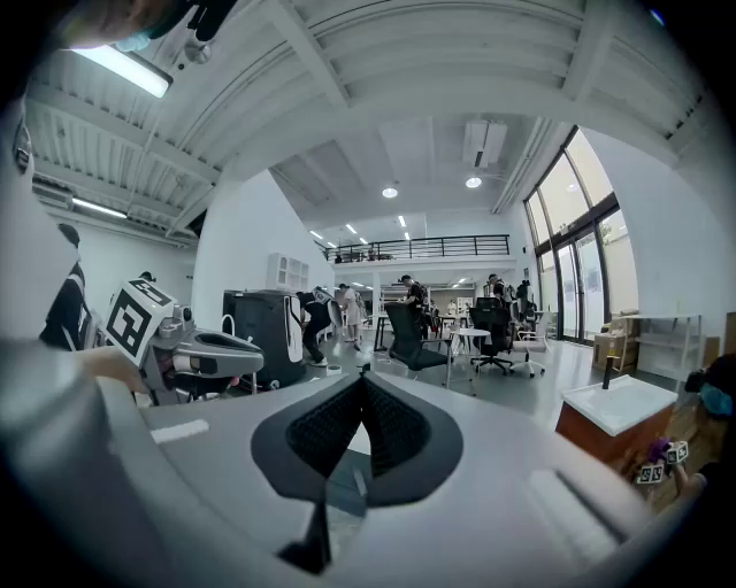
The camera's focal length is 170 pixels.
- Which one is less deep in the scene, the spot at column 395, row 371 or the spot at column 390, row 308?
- The spot at column 390, row 308
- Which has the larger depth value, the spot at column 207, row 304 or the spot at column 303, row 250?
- The spot at column 303, row 250
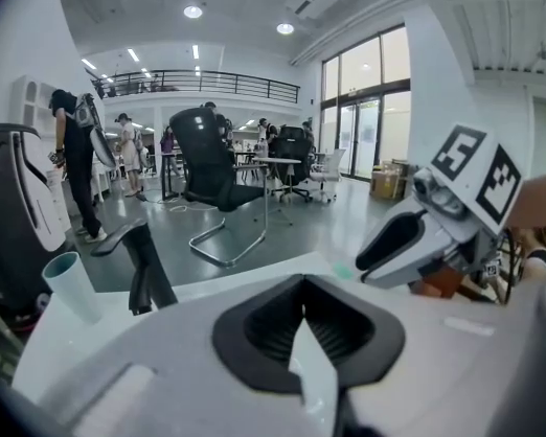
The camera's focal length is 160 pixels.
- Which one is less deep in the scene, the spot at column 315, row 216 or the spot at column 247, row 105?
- The spot at column 315, row 216
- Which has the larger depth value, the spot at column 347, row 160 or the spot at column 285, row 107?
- The spot at column 285, row 107
